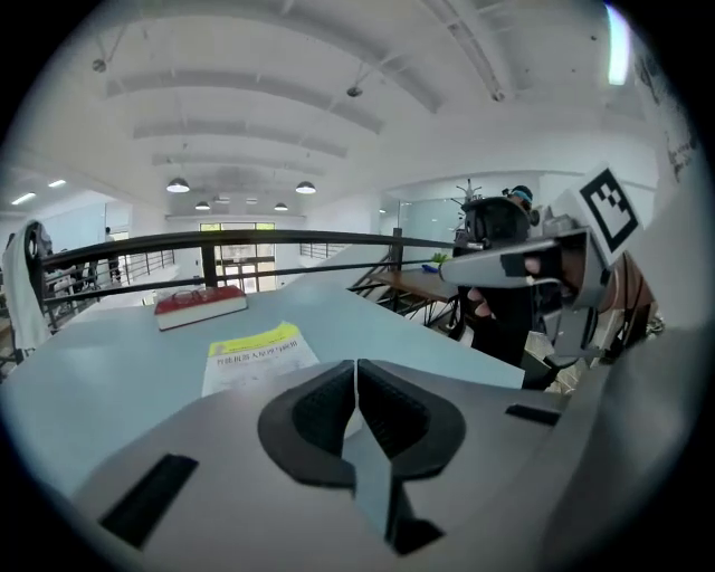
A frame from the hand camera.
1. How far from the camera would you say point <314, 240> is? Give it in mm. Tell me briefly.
Point <314, 240> sits 957 mm from the camera.
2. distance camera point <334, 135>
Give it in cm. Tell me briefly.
From the lens, point <334, 135> is about 350.0 cm away.
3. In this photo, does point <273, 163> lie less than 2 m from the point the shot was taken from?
no
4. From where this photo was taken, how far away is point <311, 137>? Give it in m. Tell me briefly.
The distance between the lens and point <311, 137> is 3.503 m.
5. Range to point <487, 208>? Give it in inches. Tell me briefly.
The camera is separated from point <487, 208> by 18.6 in.
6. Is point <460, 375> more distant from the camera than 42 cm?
no
